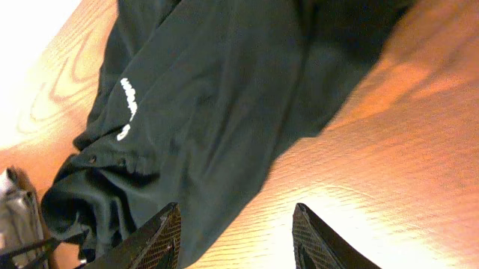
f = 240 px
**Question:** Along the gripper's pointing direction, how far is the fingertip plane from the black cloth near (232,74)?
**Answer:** 19.1 cm

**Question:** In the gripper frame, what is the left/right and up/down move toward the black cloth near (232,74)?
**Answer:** left 0.6 cm, up 2.1 cm

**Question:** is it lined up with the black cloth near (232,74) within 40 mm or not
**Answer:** yes

